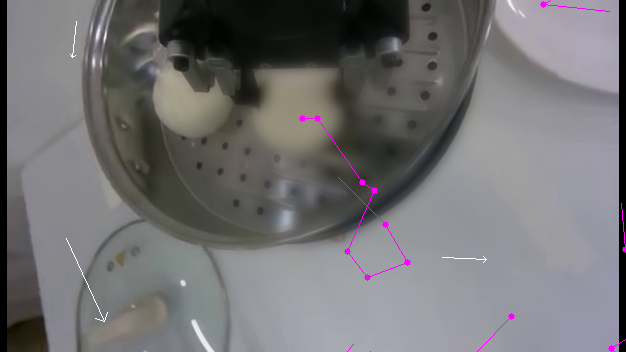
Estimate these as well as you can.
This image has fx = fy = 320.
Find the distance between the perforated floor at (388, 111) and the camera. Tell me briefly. Its depth is about 9.3 inches.
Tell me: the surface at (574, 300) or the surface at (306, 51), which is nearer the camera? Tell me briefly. The surface at (306, 51) is nearer the lens.
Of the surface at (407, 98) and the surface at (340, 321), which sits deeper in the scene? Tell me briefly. That would be the surface at (340, 321).
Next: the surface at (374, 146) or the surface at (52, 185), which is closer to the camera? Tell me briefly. Should be the surface at (374, 146).
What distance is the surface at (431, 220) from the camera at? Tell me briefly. Maybe 13.9 inches.
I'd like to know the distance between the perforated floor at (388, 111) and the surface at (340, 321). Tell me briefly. About 10.4 inches, straight-line.
